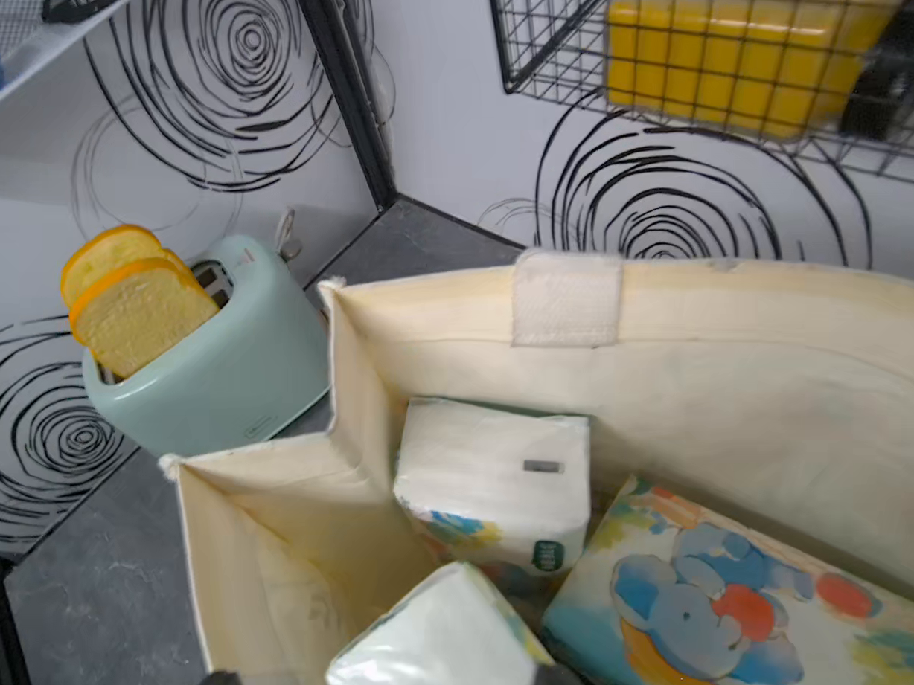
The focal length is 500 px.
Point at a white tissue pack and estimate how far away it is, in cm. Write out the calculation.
Pixel: (492, 470)
Endpoints: (394, 494), (588, 518)
Span in pixels = √((588 - 394)² + (518 - 494)²) = 195 px
Actual span ≈ 8.6 cm
Distance = focal length · actual span / span in pixels = 500 · 8.6 / 195 = 22.1 cm
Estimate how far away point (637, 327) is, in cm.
18.9
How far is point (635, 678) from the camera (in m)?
0.206
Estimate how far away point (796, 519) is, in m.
0.228
